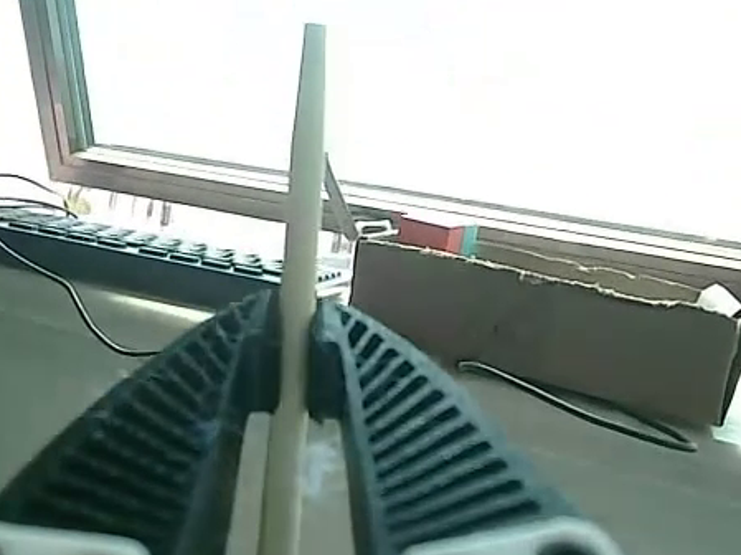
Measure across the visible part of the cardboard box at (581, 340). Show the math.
True span ≈ 17.3 cm
Edges: (354, 286), (738, 378)
Span in pixels = √((738 − 354)² + (378 − 286)²) = 395 px
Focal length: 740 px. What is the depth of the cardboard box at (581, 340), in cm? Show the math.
Distance from the camera = focal length × true span / span in pixels = 740 × 17.3 / 395 = 32.4 cm
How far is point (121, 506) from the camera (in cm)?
8.1
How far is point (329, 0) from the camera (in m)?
0.722
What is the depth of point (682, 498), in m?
0.328
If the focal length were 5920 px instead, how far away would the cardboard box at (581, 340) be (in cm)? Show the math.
Distance from the camera = focal length × true span / span in pixels = 5920 × 17.3 / 395 = 259.3 cm
